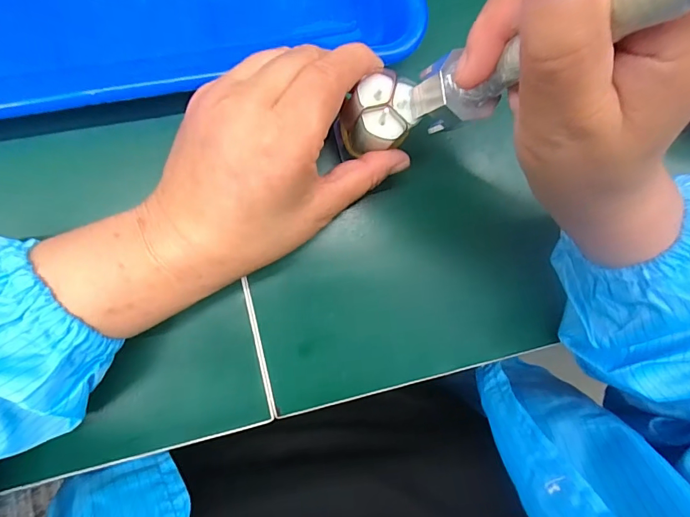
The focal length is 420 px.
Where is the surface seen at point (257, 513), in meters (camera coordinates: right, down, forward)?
(-0.040, 0.118, 0.194)

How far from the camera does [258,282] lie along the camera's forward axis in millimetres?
258

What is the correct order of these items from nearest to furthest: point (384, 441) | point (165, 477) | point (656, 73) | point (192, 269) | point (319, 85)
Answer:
point (656, 73) → point (319, 85) → point (192, 269) → point (165, 477) → point (384, 441)

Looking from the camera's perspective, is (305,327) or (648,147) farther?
(305,327)

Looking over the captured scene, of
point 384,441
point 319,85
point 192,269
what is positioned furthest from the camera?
point 384,441

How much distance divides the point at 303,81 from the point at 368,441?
204 mm

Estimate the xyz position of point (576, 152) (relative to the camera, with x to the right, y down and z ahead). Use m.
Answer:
(0.080, -0.037, 0.145)

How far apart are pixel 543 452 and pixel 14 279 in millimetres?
242

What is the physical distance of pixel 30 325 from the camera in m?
0.180

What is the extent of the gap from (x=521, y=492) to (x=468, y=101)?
0.568 ft

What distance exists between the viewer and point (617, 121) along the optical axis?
13.6 cm

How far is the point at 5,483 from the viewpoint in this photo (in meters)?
0.219

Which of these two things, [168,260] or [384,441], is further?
[384,441]

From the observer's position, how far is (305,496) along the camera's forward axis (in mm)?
207

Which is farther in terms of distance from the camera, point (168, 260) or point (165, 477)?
point (165, 477)

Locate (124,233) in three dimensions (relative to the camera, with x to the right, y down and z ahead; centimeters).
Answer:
(-10.3, -1.2, 19.8)

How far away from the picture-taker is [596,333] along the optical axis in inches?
9.50

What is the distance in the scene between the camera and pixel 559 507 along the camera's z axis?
0.164 metres

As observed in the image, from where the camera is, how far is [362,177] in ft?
0.706

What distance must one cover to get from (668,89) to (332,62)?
0.122 meters

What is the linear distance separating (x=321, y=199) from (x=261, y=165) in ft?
0.139

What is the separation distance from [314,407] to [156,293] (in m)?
0.122

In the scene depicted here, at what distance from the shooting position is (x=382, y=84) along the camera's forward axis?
0.207 metres
